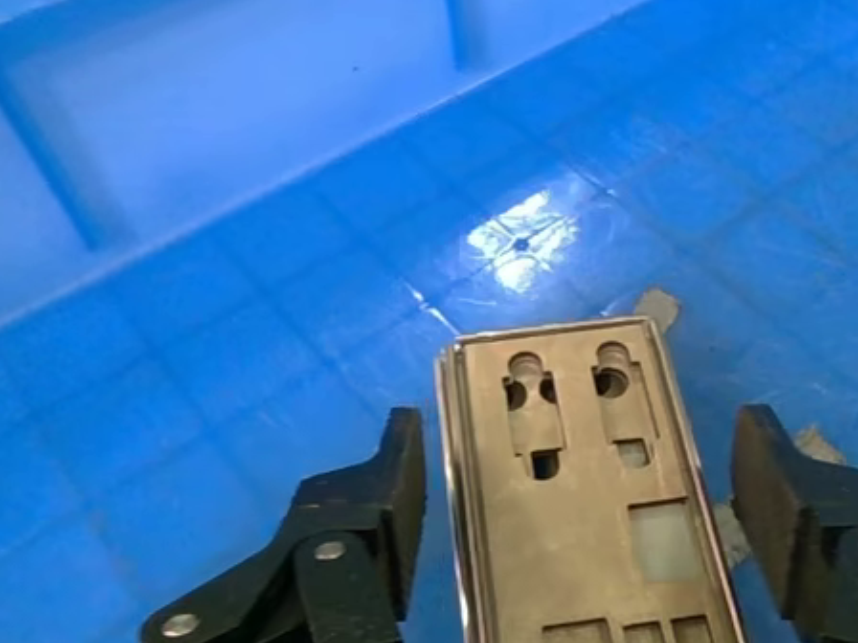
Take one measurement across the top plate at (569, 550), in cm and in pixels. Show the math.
Actual size ≈ 5.0 cm
Edges: (458, 580), (724, 560)
Size in the image = sqrt((724 - 458)^2 + (580 - 560)^2) = 267 px
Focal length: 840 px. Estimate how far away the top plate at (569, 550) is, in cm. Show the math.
Distance = focal length * actual size / size in the image = 840 * 5.0 / 267 = 15.7 cm
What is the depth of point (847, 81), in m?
0.294
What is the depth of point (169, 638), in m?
0.104
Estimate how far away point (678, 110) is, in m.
0.288
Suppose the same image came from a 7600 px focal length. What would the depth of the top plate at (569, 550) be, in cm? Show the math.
Distance = focal length * actual size / size in the image = 7600 * 5.0 / 267 = 142.3 cm
